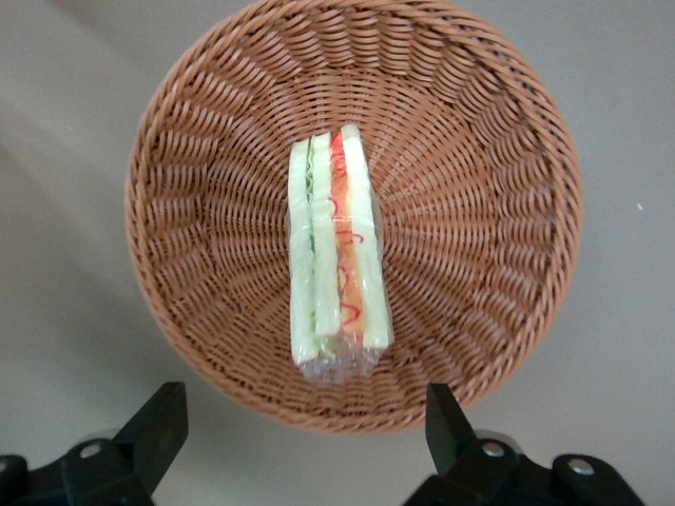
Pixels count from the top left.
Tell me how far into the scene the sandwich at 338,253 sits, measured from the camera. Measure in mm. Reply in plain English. The image puts the sandwich at 338,253 at a depth of 223 mm.
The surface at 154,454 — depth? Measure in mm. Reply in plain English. The depth of the surface at 154,454 is 122 mm.
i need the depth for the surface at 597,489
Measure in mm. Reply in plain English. The camera is separated from the surface at 597,489 by 88 mm.
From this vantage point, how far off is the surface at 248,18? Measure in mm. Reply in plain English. Looking through the camera, the surface at 248,18 is about 236 mm away.
